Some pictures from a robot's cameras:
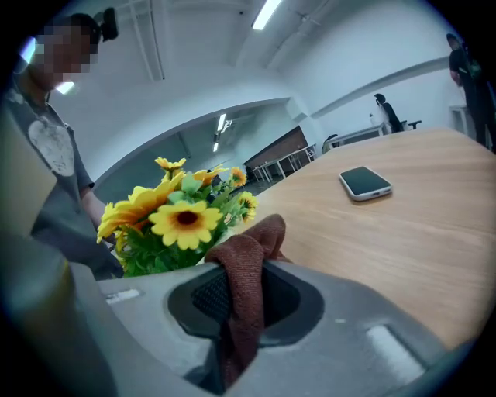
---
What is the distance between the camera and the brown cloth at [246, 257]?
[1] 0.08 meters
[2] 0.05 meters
[1]
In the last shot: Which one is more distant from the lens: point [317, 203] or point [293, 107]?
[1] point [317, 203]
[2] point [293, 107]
[2]
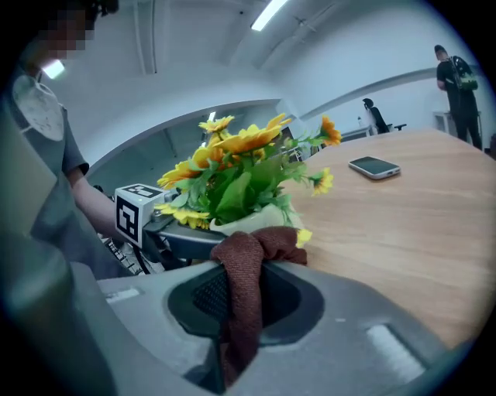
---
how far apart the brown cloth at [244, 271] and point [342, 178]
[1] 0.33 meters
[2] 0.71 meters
[1]
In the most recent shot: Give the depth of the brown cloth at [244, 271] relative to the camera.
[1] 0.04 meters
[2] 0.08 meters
[2]
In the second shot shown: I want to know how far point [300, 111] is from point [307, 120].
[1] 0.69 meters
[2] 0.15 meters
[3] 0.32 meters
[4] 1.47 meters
[3]
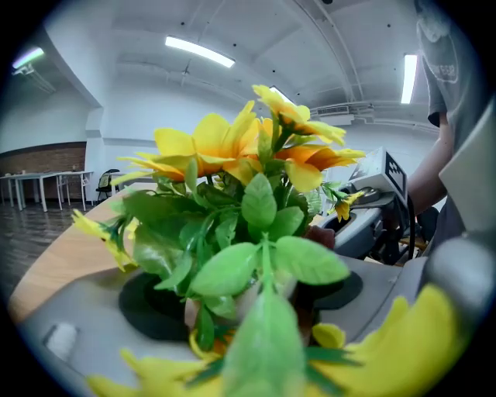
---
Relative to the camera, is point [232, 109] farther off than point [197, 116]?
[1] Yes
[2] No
[1]
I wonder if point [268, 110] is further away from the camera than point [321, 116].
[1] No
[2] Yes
[2]
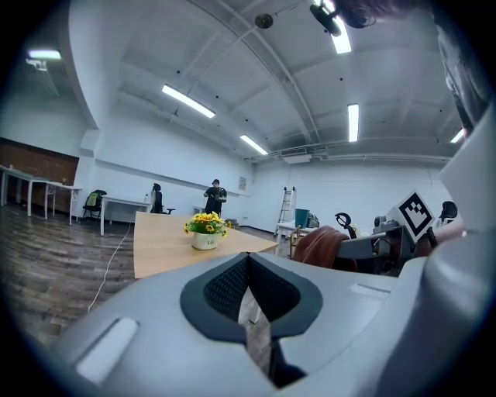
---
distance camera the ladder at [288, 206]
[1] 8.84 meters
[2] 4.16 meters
[2]
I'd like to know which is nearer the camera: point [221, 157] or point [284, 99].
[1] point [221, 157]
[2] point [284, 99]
[2]
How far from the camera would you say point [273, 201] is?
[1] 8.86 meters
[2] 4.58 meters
[2]
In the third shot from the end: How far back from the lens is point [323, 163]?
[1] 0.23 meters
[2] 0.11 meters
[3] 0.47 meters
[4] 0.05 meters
[3]
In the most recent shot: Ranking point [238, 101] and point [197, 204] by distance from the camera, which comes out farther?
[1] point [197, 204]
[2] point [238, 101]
[1]
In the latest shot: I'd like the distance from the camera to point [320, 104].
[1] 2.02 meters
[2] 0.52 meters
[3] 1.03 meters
[1]
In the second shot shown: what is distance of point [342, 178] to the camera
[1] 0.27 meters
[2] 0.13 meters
[1]
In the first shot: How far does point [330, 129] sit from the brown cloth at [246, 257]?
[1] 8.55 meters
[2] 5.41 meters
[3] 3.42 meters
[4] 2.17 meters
[3]
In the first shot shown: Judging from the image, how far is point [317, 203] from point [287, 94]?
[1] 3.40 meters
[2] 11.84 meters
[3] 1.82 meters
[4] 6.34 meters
[1]
